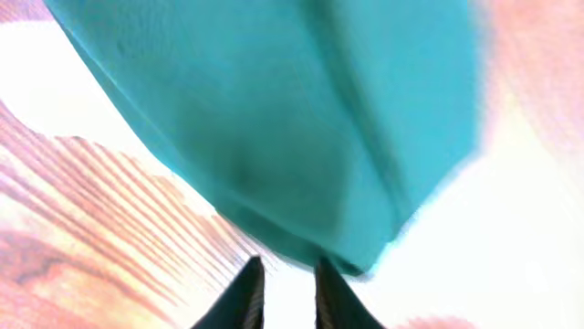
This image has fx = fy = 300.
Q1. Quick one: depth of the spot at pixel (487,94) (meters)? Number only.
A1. 0.259

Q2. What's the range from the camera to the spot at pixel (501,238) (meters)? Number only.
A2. 0.322

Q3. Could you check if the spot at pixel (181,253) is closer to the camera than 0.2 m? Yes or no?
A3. No

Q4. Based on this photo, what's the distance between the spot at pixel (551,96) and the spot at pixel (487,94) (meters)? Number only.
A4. 0.073

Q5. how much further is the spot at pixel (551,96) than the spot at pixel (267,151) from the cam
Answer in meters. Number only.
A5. 0.053

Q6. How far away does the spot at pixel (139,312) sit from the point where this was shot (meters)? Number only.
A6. 0.253

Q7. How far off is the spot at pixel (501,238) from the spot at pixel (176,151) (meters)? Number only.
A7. 0.343

